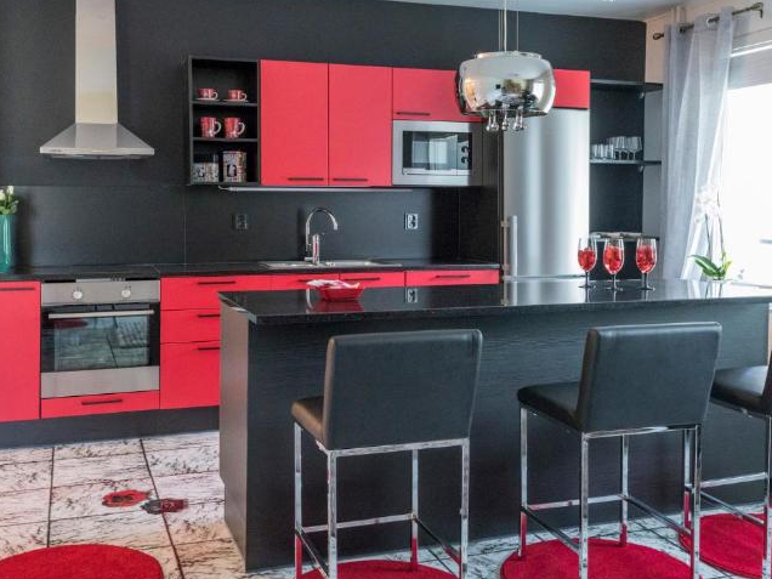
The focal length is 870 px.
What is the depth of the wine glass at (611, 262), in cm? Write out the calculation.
Edges: (618, 237), (613, 288)
Real size ≈ 20.2 cm
Apparent size = √((618 - 613)² + (288 - 237)²) = 51 px
Distance from the camera = focal length × real size / apparent size = 870 × 20.2 / 51 = 344.6 cm
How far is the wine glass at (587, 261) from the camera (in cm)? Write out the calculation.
Edges: (587, 236), (587, 286)
Real size ≈ 19.7 cm
Apparent size = 286 - 236 = 50 px
Distance from the camera = focal length × real size / apparent size = 870 × 19.7 / 50 = 342.8 cm
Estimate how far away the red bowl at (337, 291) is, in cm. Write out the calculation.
Edges: (318, 294), (363, 291)
Real size ≈ 16.0 cm
Apparent size = √((363 - 318)² + (294 - 291)²) = 45 px
Distance from the camera = focal length × real size / apparent size = 870 × 16.0 / 45 = 309.3 cm
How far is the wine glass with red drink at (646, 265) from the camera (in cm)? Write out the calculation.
Edges: (646, 236), (646, 287)
Real size ≈ 19.9 cm
Apparent size = 287 - 236 = 51 px
Distance from the camera = focal length × real size / apparent size = 870 × 19.9 / 51 = 339.5 cm
